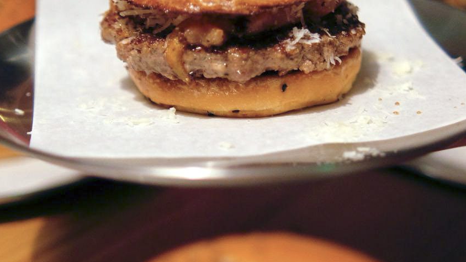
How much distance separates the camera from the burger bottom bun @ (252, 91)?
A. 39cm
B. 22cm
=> A.
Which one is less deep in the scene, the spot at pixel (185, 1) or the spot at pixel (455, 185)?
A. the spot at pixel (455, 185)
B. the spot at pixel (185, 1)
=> B.
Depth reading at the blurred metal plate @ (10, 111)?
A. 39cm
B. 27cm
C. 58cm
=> A.
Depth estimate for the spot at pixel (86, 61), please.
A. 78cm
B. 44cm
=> B.
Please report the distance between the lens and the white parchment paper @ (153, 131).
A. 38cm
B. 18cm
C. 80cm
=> A.
